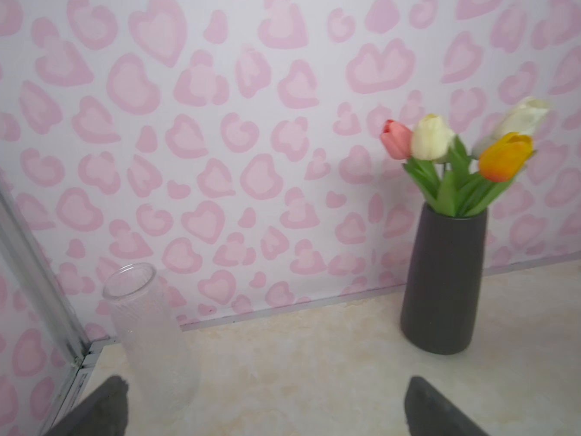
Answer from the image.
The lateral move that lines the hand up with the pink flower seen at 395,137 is 158 mm to the right.
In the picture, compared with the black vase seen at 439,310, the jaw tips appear lower.
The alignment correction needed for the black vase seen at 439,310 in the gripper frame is 248 mm to the right and 188 mm down.
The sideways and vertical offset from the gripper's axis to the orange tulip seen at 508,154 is 223 mm to the right and 26 mm up.
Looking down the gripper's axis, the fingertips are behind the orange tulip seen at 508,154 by 194 mm.
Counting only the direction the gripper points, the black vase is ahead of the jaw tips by 244 mm.
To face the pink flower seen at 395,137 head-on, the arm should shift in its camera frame up.
